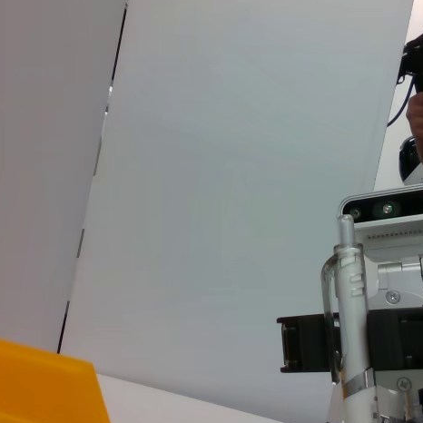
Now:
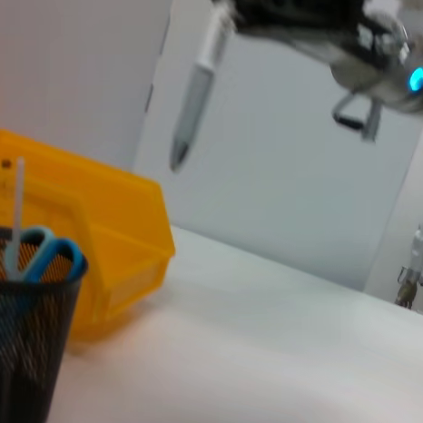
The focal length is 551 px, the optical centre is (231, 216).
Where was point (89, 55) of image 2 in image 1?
[11, 217]
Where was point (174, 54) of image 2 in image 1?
[104, 198]
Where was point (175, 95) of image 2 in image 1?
[108, 239]
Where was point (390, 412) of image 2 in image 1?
out of view
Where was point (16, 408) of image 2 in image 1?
out of view
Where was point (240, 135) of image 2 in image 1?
[179, 274]
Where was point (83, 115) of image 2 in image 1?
[7, 278]
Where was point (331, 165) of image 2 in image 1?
[276, 297]
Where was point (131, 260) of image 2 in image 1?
out of view
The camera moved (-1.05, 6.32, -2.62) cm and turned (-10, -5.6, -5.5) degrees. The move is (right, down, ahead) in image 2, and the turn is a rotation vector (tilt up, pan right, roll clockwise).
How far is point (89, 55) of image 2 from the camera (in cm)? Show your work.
Match in image 1: (11, 217)
Lens distortion: small
Without the rotation = (11, 217) rotated by (10, 5.6, 5.5) degrees = (73, 103)
Parallax in y = 103 - 55 = 48 px
Pixels from centre = 103 - 216 = -113 px
Depth = (focal length * move down - pixels from centre * move ahead) / parallax = (551 * 6.32 - (-113) * (-2.62)) / 48 = (3482.32 - 296.06) / 48 = 3186.26 / 48 = 66.4 cm
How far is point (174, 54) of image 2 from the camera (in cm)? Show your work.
Match in image 1: (104, 198)
Lens distortion: small
Without the rotation = (104, 198) rotated by (10, 5.6, 5.5) degrees = (164, 92)
Parallax in y = 92 - 54 = 38 px
Pixels from centre = 92 - 216 = -124 px
Depth = (focal length * move down - pixels from centre * move ahead) / parallax = (551 * 6.32 - (-124) * (-2.62)) / 38 = (3482.32 - 324.88) / 38 = 3157.44 / 38 = 83.1 cm
